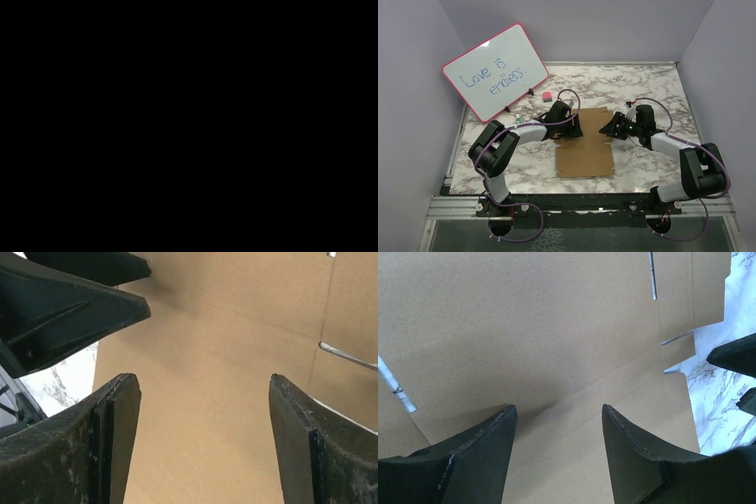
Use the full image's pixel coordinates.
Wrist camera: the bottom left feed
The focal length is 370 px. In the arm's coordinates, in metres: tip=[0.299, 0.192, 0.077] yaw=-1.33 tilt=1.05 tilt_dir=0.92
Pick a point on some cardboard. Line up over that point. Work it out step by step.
Cardboard: at (228, 272)
Going straight down, the gripper lands at: (298, 358)
Gap right in the picture ≈ -0.050 m
Gap up in the picture ≈ 0.045 m
Picture right, in the arm's axes = (cos(yaw), sin(yaw)) = (cos(-1.33), sin(-1.33)) = (0.238, -0.971)
Picture up, in the arm's axes = (-sin(yaw), cos(yaw)) = (0.971, 0.238)
Move = gap right × picture right + gap up × picture up = -0.050 × (0.238, -0.971) + 0.045 × (0.971, 0.238) = (0.032, 0.059) m
Target = tip + move = (0.299, 0.192) + (0.032, 0.059) = (0.331, 0.251) m
Distance to move = √(0.032² + 0.059²) = 0.067 m
Lined up already (within 0.02 m)? 0.067 ≥ 0.02, so no
